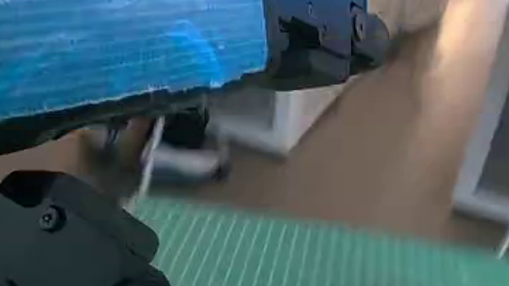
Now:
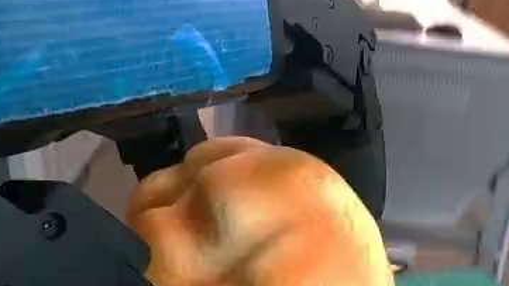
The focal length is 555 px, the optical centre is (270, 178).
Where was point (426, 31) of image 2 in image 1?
out of view
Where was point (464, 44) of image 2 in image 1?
out of view
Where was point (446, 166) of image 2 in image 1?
out of view
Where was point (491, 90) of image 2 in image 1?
out of view
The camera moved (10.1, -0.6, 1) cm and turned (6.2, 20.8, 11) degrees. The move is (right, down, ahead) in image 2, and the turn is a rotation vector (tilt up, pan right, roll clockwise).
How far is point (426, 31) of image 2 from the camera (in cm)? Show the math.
Same point in image 1: out of view, so can't triangulate
Depth ≈ 102.3 cm
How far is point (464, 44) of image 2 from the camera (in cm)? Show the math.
Same point in image 1: out of view, so can't triangulate
Depth ≈ 94.4 cm
